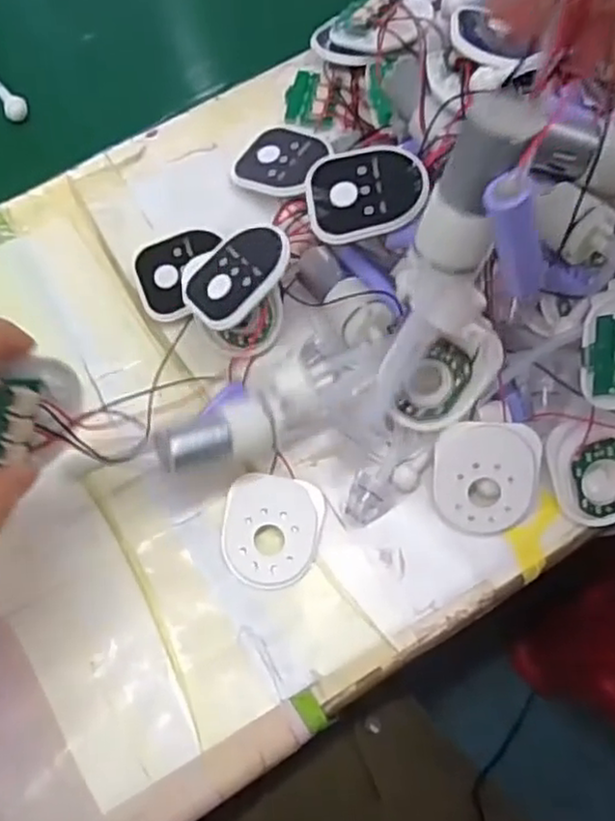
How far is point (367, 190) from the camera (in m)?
0.335
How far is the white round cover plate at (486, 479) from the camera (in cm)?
34.1
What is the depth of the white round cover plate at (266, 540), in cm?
35.1
